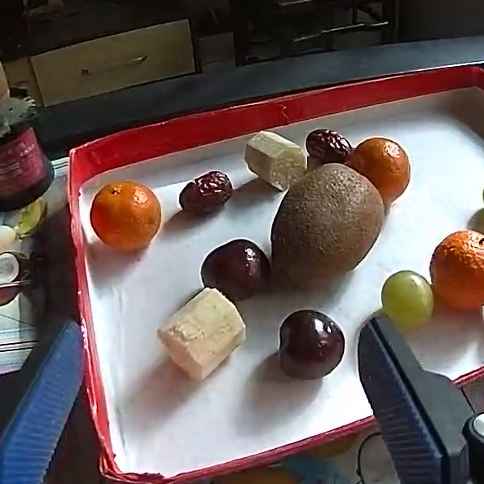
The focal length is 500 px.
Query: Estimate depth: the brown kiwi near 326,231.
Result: Roughly 8.2 inches
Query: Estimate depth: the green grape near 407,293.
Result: Roughly 7.7 inches
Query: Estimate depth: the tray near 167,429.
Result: Roughly 7.1 inches
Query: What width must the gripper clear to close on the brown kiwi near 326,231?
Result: Roughly 1.7 inches
